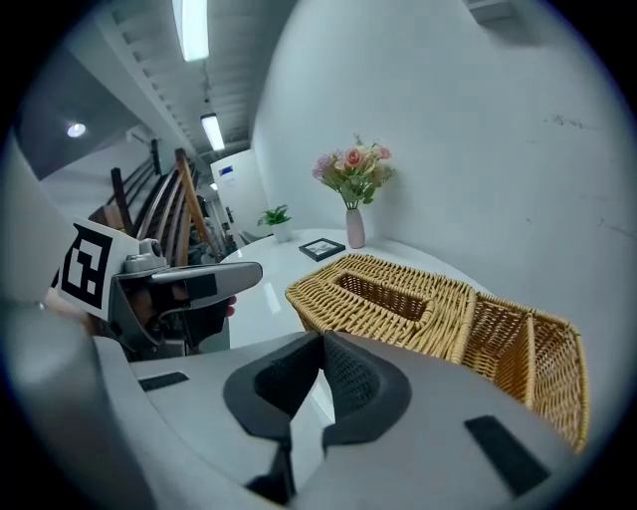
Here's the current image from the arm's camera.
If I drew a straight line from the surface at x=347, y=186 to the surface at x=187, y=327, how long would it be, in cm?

44.4 cm

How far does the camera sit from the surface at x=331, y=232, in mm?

728 mm

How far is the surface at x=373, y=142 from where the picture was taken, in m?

0.398 m

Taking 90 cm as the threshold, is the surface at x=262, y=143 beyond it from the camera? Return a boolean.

true

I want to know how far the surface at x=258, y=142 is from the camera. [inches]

71.5 in

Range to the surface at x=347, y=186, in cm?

39.7 cm

